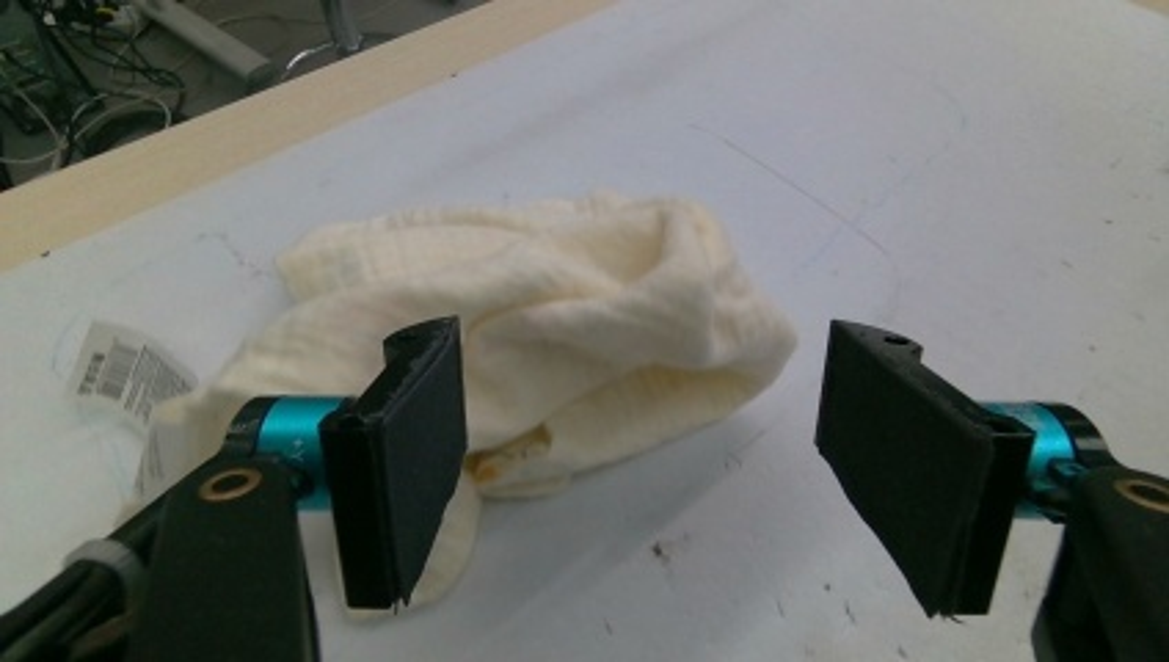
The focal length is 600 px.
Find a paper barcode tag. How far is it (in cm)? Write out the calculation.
Position in the image: (130, 373)
Opposite edges: (119, 405), (148, 339)
Size in the image = √((148 − 119)² + (405 − 339)²) = 72 px
Physical size ≈ 2.5 cm
Depth = focal length × physical size ÷ size in the image = 600 × 2.5 ÷ 72 = 20.8 cm
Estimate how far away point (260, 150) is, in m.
0.289
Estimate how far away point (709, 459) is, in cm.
20.5
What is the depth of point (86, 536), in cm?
18.2
